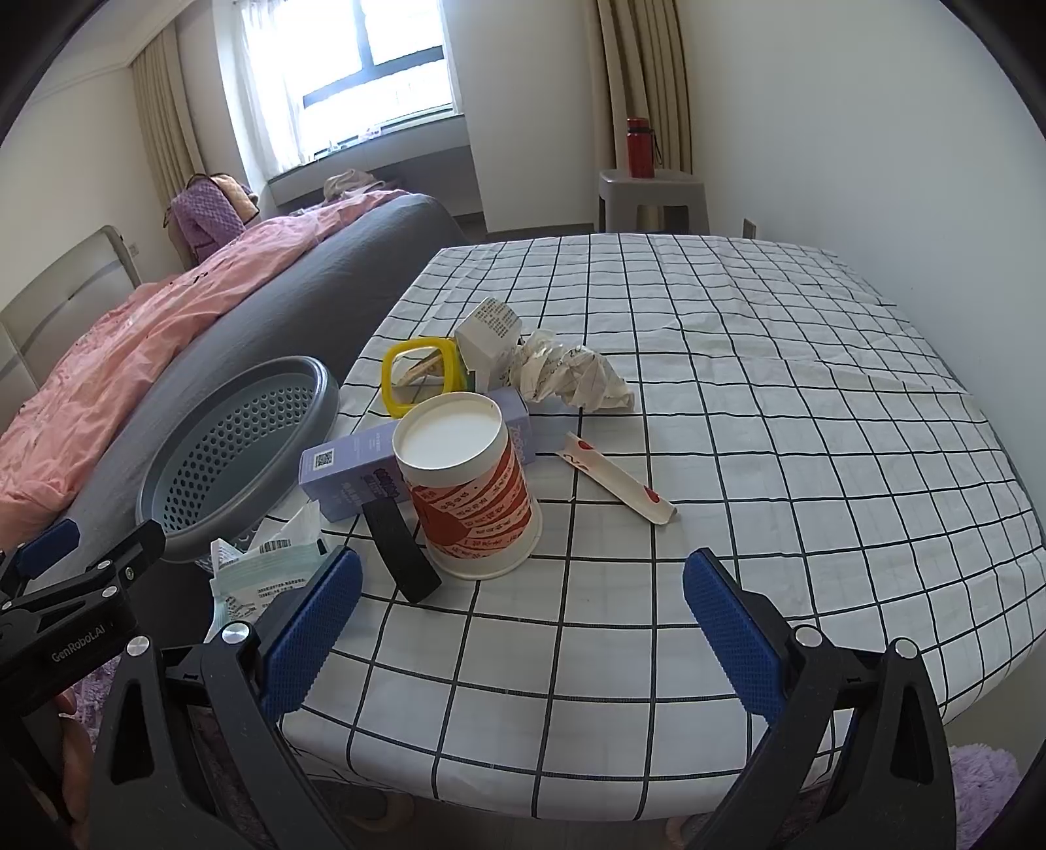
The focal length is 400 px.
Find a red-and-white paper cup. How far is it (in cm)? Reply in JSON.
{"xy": [468, 484], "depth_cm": 17.1}
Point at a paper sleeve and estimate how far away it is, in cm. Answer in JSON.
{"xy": [618, 481], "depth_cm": 23.4}
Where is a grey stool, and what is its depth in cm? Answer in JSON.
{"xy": [654, 197], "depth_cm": 89.3}
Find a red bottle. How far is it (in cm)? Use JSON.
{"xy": [641, 148], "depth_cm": 86.7}
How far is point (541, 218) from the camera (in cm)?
188.4
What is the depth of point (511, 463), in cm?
18.8
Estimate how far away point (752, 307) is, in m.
0.378
